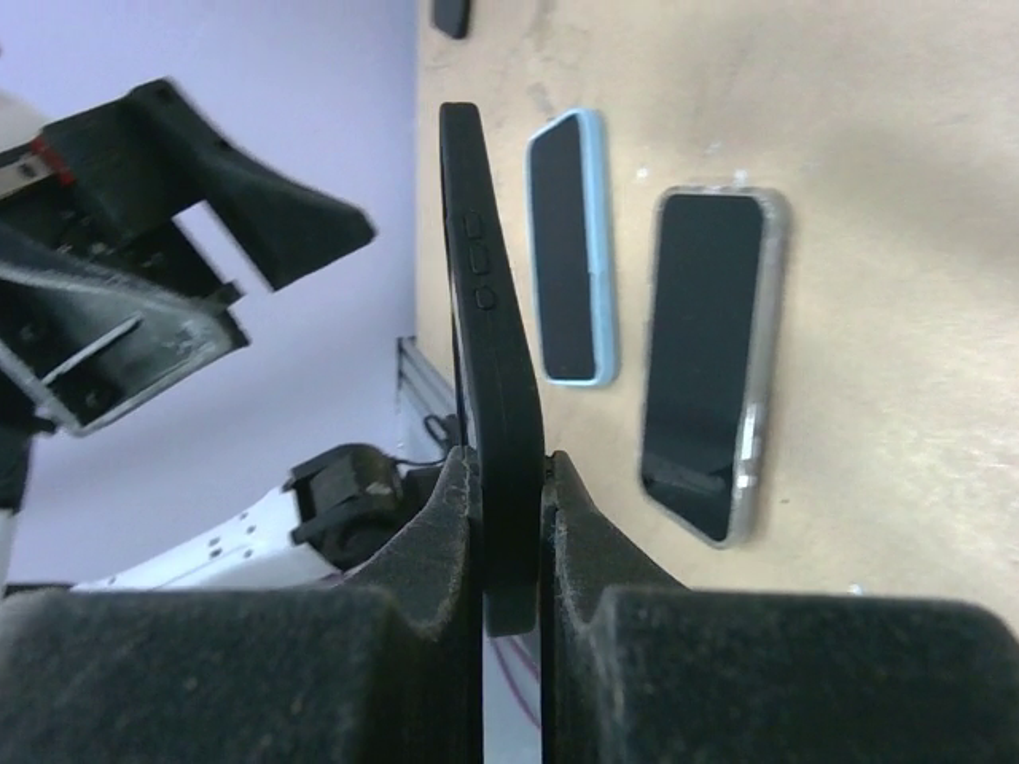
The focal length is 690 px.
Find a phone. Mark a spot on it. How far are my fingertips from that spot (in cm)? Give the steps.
Where the fingertips would meet: at (514, 464), depth ≈ 15.0 cm
Phone: at (722, 226), depth ≈ 27.6 cm
Ahead = object depth - fingertip depth = 27.6 - 15.0 = 12.6 cm
Right of the fingertips ≈ 8.1 cm
Down from the fingertips ≈ -8.2 cm
Total distance = √(ahead² + right² + down²) = √(12.6² + 8.1² + (-8.2)²) = 17.1 cm
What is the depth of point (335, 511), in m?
0.483
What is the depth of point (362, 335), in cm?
78.2
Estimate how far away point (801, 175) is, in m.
0.248
